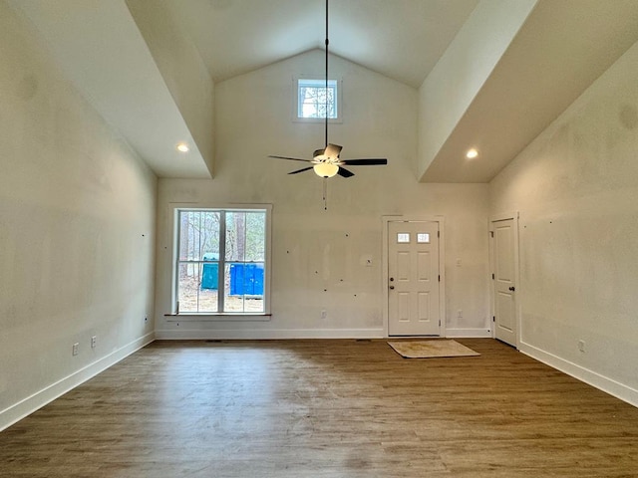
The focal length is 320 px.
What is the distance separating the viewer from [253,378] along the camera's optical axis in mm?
3699

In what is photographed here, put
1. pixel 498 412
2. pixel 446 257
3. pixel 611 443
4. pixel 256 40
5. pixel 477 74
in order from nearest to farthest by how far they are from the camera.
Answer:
pixel 611 443 → pixel 498 412 → pixel 477 74 → pixel 256 40 → pixel 446 257

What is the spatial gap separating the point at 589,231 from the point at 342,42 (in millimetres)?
4362

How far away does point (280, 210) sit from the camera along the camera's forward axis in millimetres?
5539

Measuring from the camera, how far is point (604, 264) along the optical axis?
347 cm

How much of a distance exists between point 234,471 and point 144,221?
4090 millimetres

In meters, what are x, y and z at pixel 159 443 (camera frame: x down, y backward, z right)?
(1.55, -2.44, -1.20)

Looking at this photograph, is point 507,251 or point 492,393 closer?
point 492,393

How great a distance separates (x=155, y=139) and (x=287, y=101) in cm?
232

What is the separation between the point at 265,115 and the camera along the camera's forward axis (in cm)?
559

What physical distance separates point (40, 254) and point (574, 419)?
16.6ft

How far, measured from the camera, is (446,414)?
289cm

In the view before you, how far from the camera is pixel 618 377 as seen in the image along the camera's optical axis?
3.29 m

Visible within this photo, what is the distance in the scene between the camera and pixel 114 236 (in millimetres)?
4270

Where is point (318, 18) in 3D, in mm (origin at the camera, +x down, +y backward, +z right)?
(-3197, -4672, -7)

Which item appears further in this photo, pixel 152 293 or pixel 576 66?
pixel 152 293

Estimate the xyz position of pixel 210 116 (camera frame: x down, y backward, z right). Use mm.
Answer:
(-2023, -5301, -1777)

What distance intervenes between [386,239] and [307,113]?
2624mm

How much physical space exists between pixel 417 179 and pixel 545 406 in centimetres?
374

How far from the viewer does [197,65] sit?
462 centimetres

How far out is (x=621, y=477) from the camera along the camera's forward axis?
2070 millimetres

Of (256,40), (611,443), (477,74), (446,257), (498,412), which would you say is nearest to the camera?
(611,443)

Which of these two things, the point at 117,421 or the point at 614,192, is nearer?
the point at 117,421
